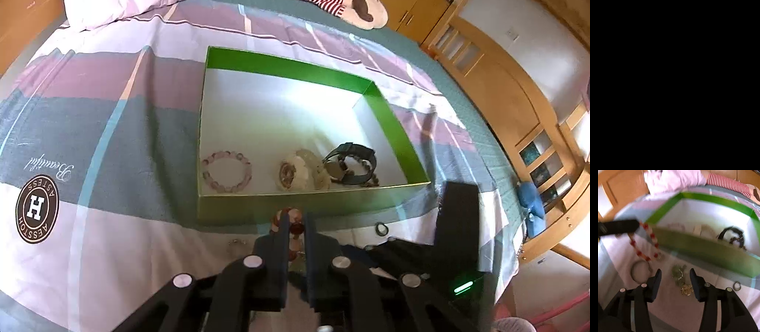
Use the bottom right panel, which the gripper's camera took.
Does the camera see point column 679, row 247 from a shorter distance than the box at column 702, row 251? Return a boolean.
false
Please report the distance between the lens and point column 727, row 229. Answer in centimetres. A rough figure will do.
13 centimetres
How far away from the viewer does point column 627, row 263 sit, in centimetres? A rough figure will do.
18 centimetres
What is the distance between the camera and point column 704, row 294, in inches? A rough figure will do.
3 inches
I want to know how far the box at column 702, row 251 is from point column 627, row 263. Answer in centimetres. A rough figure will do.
19 centimetres
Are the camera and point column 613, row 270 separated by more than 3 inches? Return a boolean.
true
